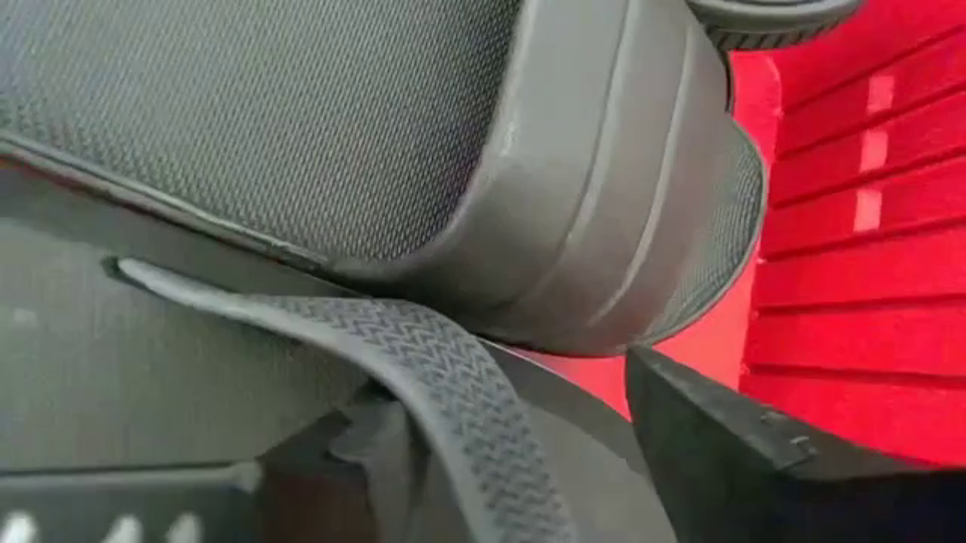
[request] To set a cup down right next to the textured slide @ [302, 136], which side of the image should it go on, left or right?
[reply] left
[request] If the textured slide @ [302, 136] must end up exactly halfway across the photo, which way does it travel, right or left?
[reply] right
